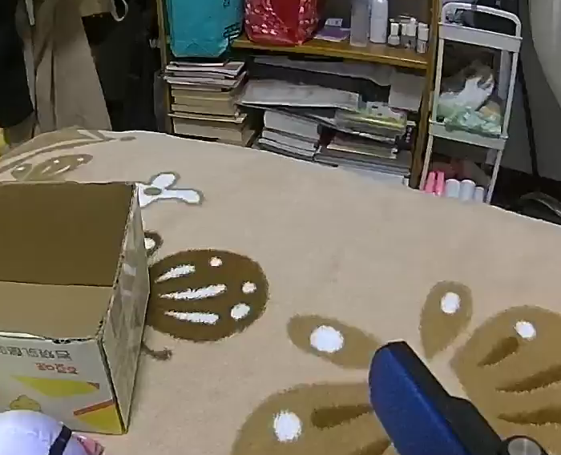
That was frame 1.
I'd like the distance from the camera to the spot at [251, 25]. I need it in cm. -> 112.3
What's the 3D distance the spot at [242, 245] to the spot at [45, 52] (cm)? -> 95.1
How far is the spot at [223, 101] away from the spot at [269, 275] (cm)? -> 87.1
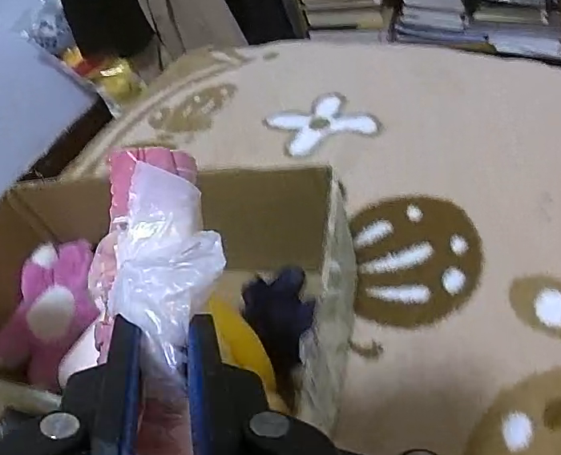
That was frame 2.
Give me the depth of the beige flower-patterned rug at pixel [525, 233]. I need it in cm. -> 33.2
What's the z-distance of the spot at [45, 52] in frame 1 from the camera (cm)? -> 109.7
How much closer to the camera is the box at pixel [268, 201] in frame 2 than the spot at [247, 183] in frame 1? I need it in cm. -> 28.9
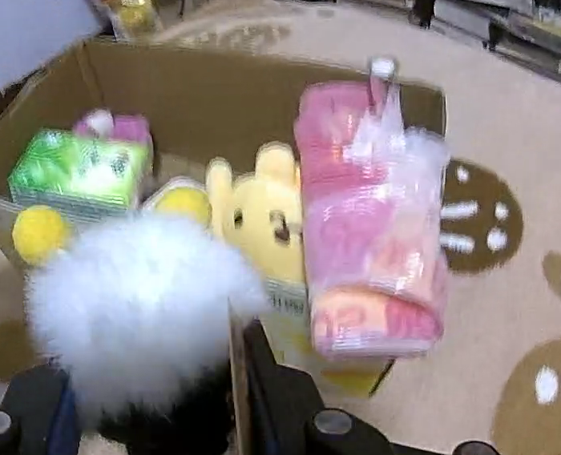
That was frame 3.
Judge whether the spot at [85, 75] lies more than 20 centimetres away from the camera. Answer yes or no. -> yes
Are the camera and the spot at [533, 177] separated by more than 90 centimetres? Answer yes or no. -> no
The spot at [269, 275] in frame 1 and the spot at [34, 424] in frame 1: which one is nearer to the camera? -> spot at [34, 424] in frame 1
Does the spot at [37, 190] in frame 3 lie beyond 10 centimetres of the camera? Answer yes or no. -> yes
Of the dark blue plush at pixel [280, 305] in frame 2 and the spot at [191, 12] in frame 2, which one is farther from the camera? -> spot at [191, 12] in frame 2
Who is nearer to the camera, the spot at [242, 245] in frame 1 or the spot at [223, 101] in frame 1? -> spot at [242, 245] in frame 1
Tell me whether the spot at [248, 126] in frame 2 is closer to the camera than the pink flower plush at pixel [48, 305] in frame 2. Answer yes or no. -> no
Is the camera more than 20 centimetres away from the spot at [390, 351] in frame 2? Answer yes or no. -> yes
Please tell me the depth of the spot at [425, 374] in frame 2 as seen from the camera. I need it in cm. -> 28.9
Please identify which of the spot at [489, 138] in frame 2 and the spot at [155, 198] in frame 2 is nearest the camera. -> spot at [155, 198] in frame 2
